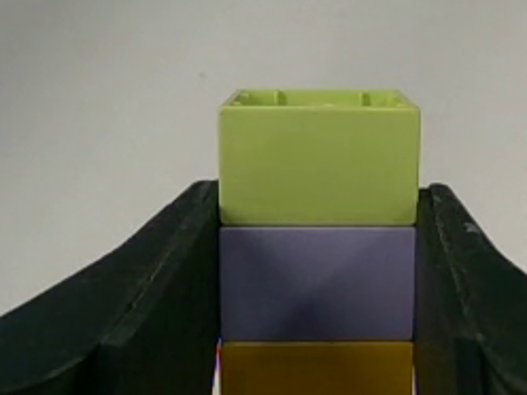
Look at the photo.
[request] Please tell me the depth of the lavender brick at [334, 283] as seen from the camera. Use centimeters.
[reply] around 12.8 cm
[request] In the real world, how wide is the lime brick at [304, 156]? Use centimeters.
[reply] around 3.0 cm
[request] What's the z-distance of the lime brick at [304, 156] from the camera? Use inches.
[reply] around 4.9 in
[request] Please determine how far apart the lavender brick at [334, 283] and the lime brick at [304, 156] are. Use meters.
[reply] around 0.020 m
